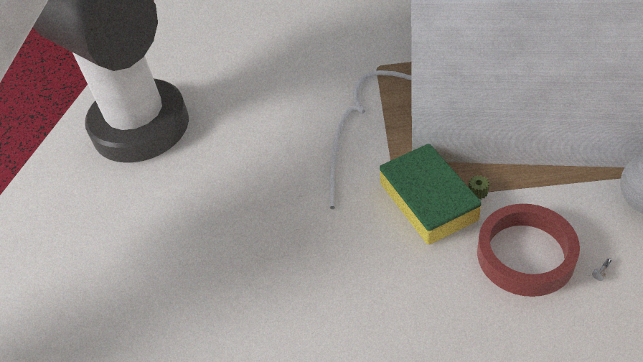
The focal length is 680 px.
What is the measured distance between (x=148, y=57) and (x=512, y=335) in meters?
0.634

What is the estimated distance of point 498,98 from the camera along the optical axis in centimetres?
70.6

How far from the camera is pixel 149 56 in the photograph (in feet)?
3.215

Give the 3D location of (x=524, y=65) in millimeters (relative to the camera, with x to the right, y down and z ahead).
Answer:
(200, -113, 669)

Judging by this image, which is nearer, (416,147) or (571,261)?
(571,261)

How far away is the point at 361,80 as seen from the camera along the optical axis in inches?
35.04

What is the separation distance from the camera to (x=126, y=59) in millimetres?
745

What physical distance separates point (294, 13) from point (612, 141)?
1.627 ft

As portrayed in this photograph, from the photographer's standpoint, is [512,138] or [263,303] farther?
[512,138]

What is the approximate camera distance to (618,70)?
65.9cm

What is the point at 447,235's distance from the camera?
2.361 ft

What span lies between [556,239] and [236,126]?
408mm

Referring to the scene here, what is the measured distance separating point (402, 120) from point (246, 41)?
0.918 ft

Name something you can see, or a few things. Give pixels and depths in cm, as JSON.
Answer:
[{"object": "sponge", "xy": [430, 193], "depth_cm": 72.3}, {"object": "gear", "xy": [479, 186], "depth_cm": 74.1}, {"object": "bolt", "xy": [601, 271], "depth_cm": 66.4}]

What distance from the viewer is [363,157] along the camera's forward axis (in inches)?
31.87

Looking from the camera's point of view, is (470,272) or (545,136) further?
(545,136)

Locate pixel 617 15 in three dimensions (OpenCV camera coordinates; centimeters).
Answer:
(26.7, -14.9, 61.2)

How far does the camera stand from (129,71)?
2.548 ft
